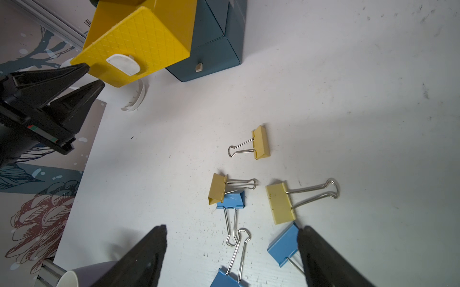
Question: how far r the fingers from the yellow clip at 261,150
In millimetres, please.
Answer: 193 mm.

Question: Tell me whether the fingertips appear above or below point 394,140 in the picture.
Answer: Below.

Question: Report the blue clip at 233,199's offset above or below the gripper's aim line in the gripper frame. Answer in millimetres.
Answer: Down 114 mm.

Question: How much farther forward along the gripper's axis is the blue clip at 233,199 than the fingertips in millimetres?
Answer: 140 mm.

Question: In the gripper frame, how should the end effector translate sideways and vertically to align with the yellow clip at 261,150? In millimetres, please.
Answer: Right 50 mm, down 47 mm.

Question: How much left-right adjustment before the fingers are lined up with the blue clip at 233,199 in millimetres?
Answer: Right 4 mm.

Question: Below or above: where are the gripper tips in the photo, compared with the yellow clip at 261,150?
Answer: Below.

